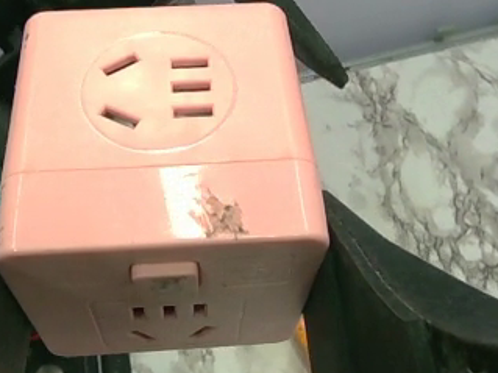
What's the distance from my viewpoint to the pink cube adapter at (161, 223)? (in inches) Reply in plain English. The pink cube adapter at (161, 223) sits about 4.1 inches away.
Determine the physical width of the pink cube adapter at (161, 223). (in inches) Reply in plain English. I'd say 2.3 inches.
